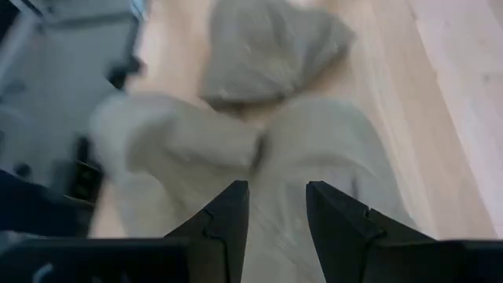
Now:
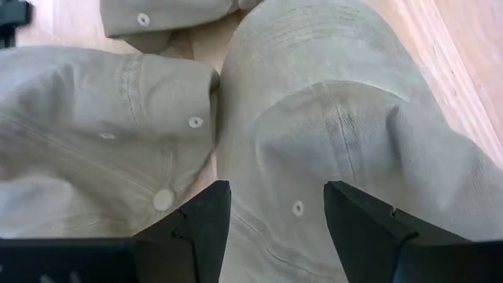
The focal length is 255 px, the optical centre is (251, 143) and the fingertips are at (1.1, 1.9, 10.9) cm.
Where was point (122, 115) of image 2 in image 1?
[202, 148]
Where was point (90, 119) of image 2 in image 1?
[182, 147]
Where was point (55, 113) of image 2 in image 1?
[161, 139]
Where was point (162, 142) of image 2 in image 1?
[218, 169]
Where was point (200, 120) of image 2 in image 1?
[246, 159]
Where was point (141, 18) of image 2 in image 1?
[222, 92]
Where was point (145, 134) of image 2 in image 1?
[211, 161]
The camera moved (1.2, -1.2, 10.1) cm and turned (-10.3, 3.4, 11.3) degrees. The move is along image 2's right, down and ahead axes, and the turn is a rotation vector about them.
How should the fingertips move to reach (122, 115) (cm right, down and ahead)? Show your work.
In image 1: (202, 148)
Lens distortion: small
Corrected for the turn = (202, 148) rotated by (10.3, -3.4, -11.3) degrees = (183, 113)
Disparity in x = 183 − 122 = 61 px
Pixels from centre = 183 − 251 = -68 px
Depth = (focal length × move right − pixels from centre × move ahead) / disparity = (255 × 1.2 − (-68) × 10.1) / 61 = (306 − (-686.8)) / 61 = 992.8 / 61 = 16.3 cm
Right of the camera = (x − centre x) × depth / focal length = (122 − 251) × 16.3 / 255 = -8.2 cm
Down from the camera = (y − centre y) × depth / focal length = (115 − 143) × 16.3 / 255 = -1.8 cm
Offset = (right, down, depth) − fingertips = (-8.2, -1.8, 16.3) − (1.1, 1.9, 10.9) = (-9.3, -3.7, 5.4) cm
Would closing now pinch that exact spot? no
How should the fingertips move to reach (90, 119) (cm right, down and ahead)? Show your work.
In image 1: (182, 147)
Lens distortion: small
Corrected for the turn = (182, 147) rotated by (10.3, -3.4, -11.3) degrees = (162, 116)
Disparity in x = 162 − 90 = 72 px
Pixels from centre = 162 − 251 = -89 px
Depth = (focal length × move right − pixels from centre × move ahead) / disparity = (255 × 1.2 − (-89) × 10.1) / 72 = (306 − (-898.9)) / 72 = 1204.9 / 72 = 16.7 cm
Right of the camera = (x − centre x) × depth / focal length = (90 − 251) × 16.7 / 255 = -10.5 cm
Down from the camera = (y − centre y) × depth / focal length = (119 − 143) × 16.7 / 255 = -1.6 cm
Offset = (right, down, depth) − fingertips = (-10.5, -1.6, 16.7) − (1.1, 1.9, 10.9) = (-11.6, -3.5, 5.8) cm
Would closing now pinch that exact spot? no
